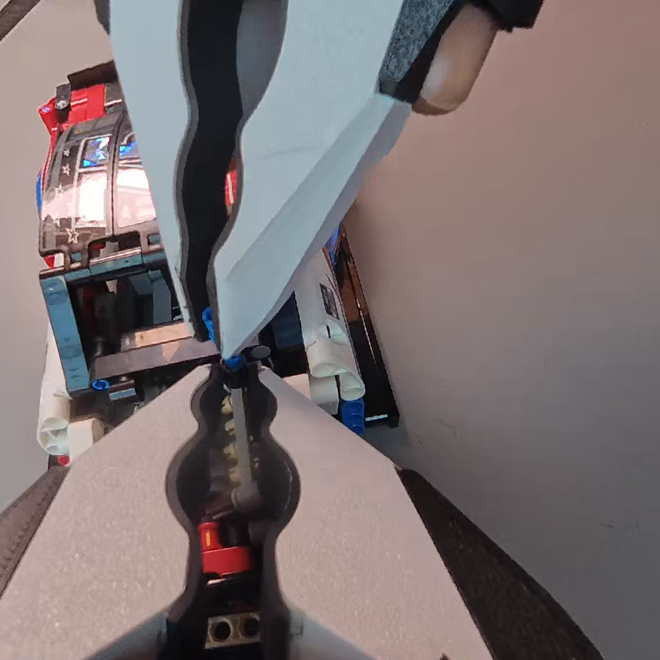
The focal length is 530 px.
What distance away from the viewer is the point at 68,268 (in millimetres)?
146

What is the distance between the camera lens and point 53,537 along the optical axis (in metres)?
0.070

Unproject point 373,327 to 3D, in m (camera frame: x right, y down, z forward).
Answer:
(0.014, 0.002, 0.214)

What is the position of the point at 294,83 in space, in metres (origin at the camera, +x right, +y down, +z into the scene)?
(-0.008, -0.040, 0.097)

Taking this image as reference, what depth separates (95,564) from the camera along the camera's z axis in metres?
0.067

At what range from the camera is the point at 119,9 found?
0.352 ft

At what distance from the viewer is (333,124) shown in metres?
0.097

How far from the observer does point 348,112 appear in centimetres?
9.5

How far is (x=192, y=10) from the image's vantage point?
0.103m

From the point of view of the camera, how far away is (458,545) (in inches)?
3.20

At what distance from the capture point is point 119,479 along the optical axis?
8.4 cm
